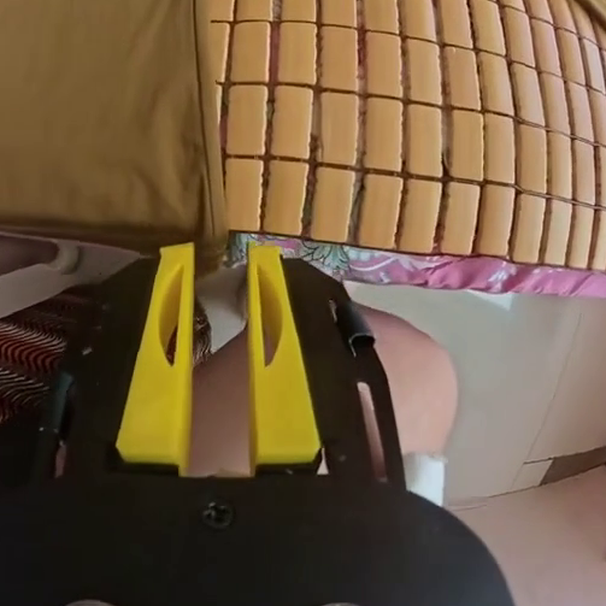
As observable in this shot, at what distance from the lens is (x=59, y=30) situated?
0.126 metres

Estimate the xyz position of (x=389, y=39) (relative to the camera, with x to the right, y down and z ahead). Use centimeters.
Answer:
(5.6, -13.6, 14.7)

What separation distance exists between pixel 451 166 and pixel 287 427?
6.23 inches

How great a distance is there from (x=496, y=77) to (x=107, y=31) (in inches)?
9.11

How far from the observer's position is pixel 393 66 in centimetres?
15.1

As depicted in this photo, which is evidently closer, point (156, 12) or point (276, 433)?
point (276, 433)

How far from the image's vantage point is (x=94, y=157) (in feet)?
0.496

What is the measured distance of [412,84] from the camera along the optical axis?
6.05 inches

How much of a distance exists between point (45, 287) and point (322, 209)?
0.819 meters

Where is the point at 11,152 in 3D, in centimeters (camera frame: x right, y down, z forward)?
(-18.6, -9.4, 14.7)

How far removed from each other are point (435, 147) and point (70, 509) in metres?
0.198

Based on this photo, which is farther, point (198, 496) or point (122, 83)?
point (122, 83)

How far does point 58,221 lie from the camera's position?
0.544 feet

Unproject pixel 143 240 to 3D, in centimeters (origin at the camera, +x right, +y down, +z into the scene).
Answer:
(-8.8, -3.4, 17.1)

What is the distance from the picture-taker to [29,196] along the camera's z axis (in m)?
0.157

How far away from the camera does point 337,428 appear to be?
2.76 inches

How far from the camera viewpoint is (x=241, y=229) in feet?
0.559

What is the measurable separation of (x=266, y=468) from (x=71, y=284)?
81.2 cm

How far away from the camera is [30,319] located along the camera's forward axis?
411mm

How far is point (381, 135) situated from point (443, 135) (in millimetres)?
36

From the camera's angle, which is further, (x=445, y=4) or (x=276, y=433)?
(x=445, y=4)
